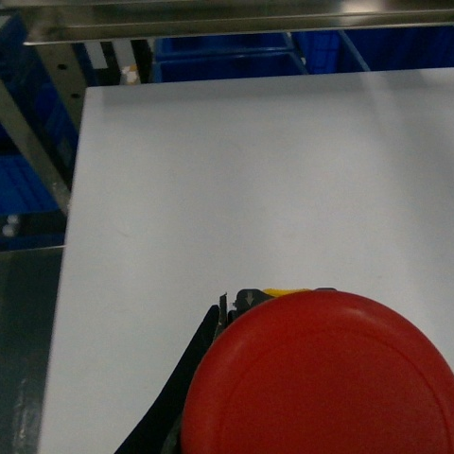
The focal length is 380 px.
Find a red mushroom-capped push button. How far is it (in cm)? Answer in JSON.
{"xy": [328, 374], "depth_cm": 6.0}
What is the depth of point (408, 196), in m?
0.368
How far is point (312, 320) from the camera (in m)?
0.062
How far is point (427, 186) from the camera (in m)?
0.376
